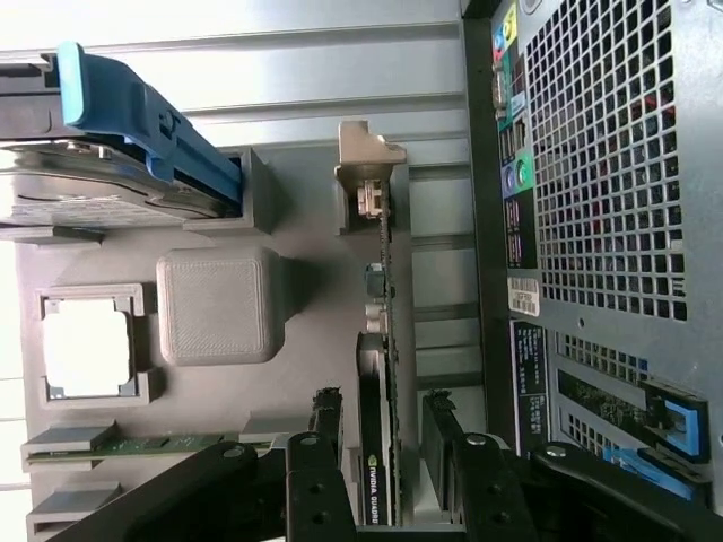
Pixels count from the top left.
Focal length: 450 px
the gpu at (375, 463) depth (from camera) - 17.6 cm
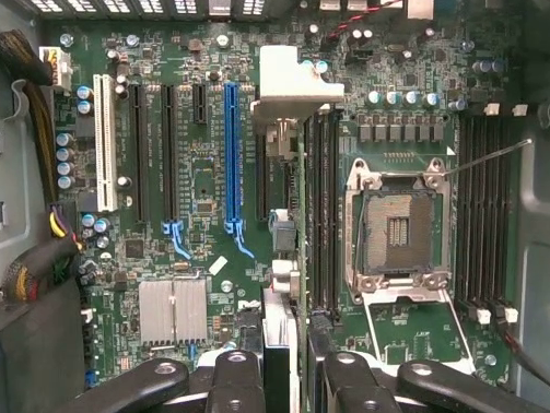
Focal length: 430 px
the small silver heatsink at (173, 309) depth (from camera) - 28.9 cm
